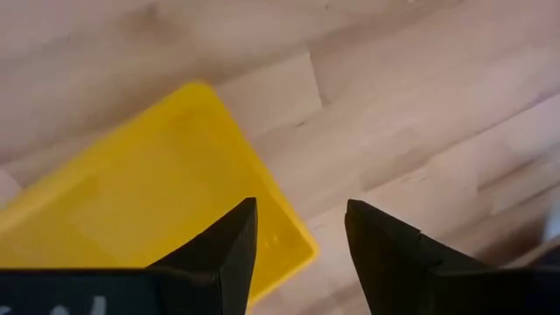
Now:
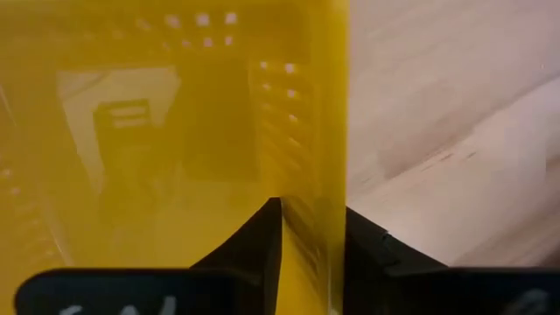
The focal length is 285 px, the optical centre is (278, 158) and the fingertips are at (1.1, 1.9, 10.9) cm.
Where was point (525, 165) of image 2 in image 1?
[463, 186]
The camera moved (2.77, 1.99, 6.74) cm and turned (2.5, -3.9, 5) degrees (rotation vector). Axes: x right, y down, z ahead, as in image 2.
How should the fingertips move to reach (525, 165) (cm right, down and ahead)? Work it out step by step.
Same point in image 1: (463, 186)
Lens distortion: small
With the camera's turn undone = (463, 186) rotated by (-2.5, 3.9, -5) degrees = (495, 182)
Parallax in x = 495 - 525 = -30 px
Pixels from centre = 495 - 278 = 217 px
Depth = (focal length * move right - pixels from centre * move ahead) / parallax = (285 * 2.77 - 217 * 6.74) / (-30) = (789.45 - 1462.58) / (-30) = -673.13 / (-30) = 22.4 cm
Right of the camera ~ 19.6 cm
Down from the camera ~ 0.6 cm
From the fingertips = (right, down, depth) - fingertips = (19.6, 0.6, 22.4) - (1.1, 1.9, 10.9) = (18.5, -1.3, 11.5) cm
Between the fingers? no
